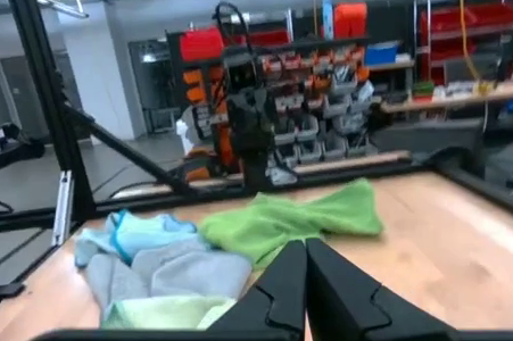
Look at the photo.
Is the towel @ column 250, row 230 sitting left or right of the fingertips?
Left
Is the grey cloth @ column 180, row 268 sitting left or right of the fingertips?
Left
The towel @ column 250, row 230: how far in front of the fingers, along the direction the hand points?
37.2 cm
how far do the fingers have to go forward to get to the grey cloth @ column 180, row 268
29.0 cm
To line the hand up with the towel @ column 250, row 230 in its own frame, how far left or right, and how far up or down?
3.3 cm left; 17.8 cm down
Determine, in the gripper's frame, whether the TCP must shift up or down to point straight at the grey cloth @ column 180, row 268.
Down
